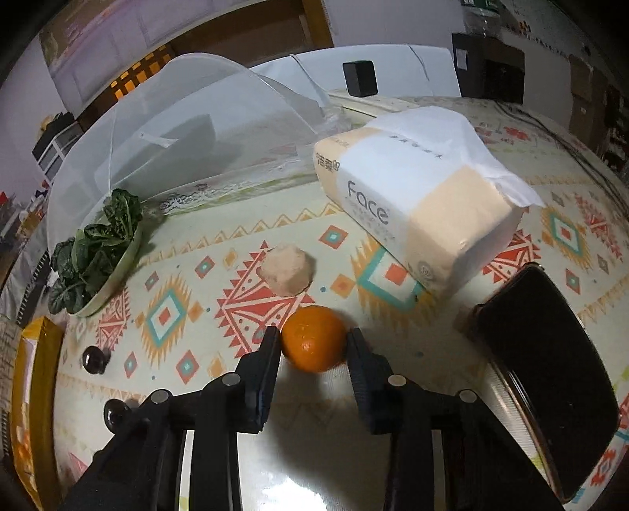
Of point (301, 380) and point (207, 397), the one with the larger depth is point (301, 380).
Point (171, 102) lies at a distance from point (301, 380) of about fourteen inches.
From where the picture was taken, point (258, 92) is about eight inches away.
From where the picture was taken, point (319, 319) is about five inches away.
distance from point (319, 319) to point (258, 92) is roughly nine inches
